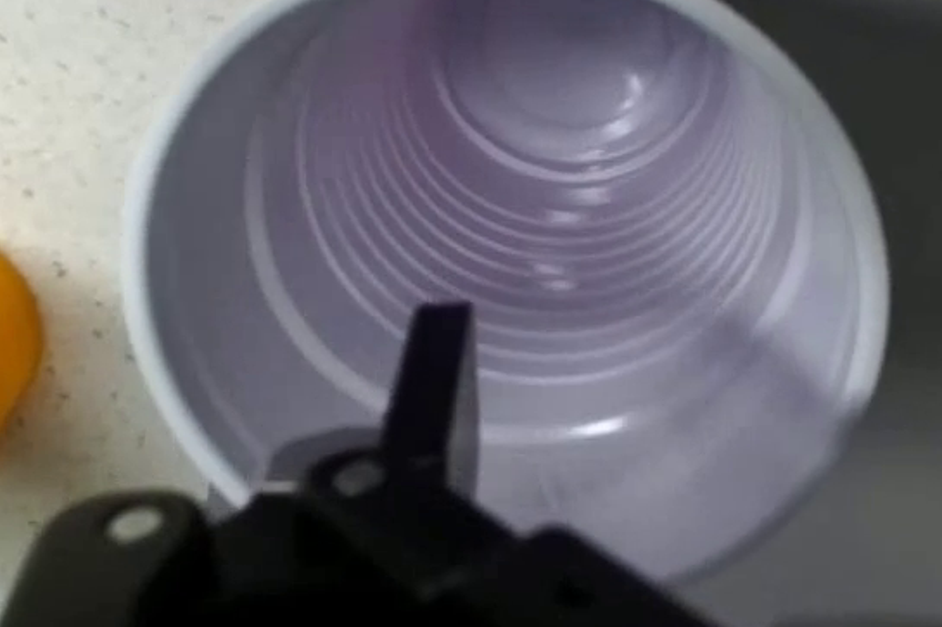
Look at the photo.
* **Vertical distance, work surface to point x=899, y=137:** 0 millimeters.
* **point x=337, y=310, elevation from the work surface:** 83 millimeters.
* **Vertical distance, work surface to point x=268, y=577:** 168 millimeters.
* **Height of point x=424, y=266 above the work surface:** 57 millimeters.
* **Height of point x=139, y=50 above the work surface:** 0 millimeters.
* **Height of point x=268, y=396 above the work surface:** 106 millimeters.
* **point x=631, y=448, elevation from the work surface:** 89 millimeters.
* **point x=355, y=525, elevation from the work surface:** 169 millimeters.
